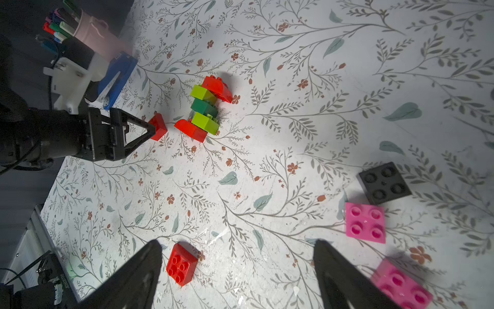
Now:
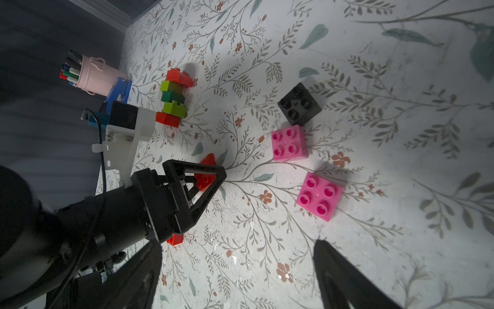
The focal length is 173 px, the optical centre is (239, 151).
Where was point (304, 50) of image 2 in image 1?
[389, 122]
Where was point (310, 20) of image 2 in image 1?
[401, 93]
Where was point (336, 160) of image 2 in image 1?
[414, 254]
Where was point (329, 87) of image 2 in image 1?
[415, 174]
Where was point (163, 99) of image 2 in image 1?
[194, 107]
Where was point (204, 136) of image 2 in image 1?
[241, 167]
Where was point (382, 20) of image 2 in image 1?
[487, 130]
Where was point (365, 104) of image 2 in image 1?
[456, 207]
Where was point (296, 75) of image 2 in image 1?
[376, 145]
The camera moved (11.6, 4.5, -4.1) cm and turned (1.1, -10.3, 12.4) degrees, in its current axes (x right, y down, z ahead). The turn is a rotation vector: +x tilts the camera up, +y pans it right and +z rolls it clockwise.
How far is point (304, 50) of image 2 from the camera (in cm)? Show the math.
Same point in image 1: (389, 122)
Lens distortion: small, but non-square pixels can throw off triangulation
Estimated depth ≈ 20.5 cm
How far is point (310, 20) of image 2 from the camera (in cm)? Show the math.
Same point in image 1: (401, 93)
Lens distortion: small, but non-square pixels can throw off triangulation
Estimated depth ≈ 20.5 cm
